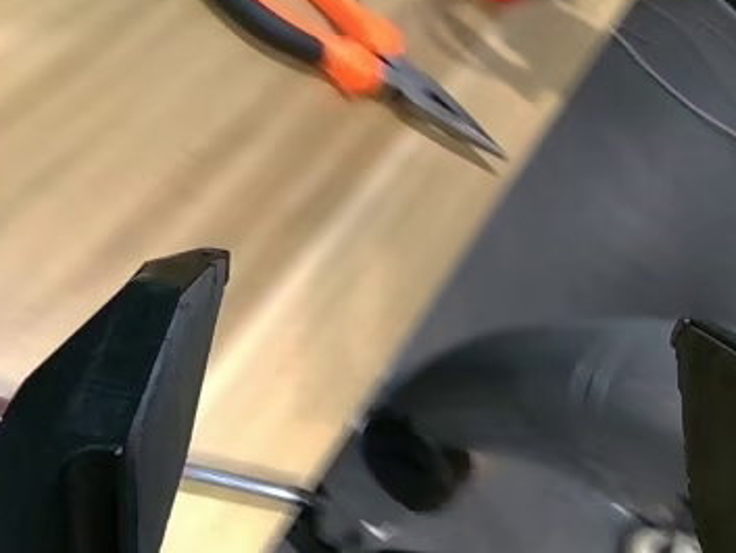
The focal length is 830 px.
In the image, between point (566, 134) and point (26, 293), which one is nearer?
point (26, 293)

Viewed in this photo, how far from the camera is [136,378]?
89 mm

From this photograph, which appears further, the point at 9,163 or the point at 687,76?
the point at 687,76

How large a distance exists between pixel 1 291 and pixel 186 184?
0.08 m

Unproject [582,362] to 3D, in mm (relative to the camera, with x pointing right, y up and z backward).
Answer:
(121, -48, -464)

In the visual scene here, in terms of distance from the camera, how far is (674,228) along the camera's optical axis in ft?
4.29

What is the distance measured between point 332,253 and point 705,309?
3.495 ft

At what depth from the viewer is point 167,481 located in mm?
99

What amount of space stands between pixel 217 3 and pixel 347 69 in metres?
0.06

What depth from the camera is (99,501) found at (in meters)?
0.08

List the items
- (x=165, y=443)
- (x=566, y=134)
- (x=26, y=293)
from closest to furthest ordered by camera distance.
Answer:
(x=165, y=443) → (x=26, y=293) → (x=566, y=134)

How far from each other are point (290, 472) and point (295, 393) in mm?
28

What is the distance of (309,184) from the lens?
1.110 ft

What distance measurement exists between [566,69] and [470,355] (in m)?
0.21

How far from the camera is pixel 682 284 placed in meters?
1.25

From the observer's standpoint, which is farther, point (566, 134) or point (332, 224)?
point (566, 134)

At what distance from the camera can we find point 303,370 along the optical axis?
0.30 metres

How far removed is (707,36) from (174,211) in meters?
1.57

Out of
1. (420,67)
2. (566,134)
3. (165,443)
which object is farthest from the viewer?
(566,134)

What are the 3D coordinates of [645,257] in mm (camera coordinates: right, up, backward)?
(425, 29, -1251)

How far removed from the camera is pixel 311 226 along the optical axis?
1.080 ft

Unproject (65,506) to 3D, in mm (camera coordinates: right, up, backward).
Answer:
(-28, -22, -79)

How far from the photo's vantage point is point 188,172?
323 mm
